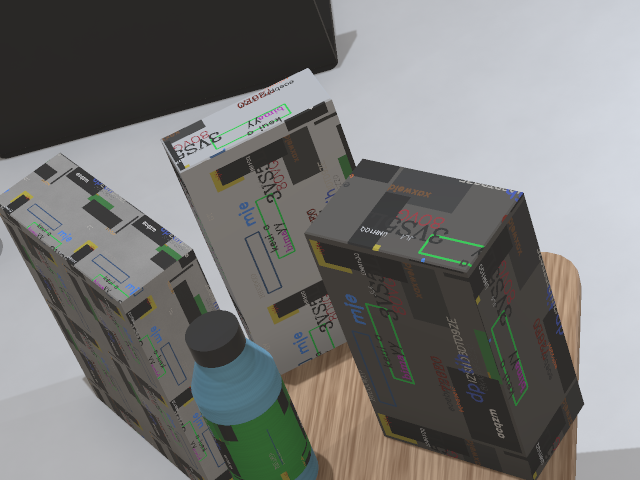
Distance of the surface at (453, 394) from the lens?
About 102.7 cm.
How far does the camera sit from the laptop at (144, 60)?
About 167.4 cm.
Which of the box at (267, 208) and the surface at (248, 5) is at the front, depth-wise?
The box at (267, 208).
Please determine how far apart the box at (267, 208) and the laptop at (144, 60) are.
About 61.7 cm.
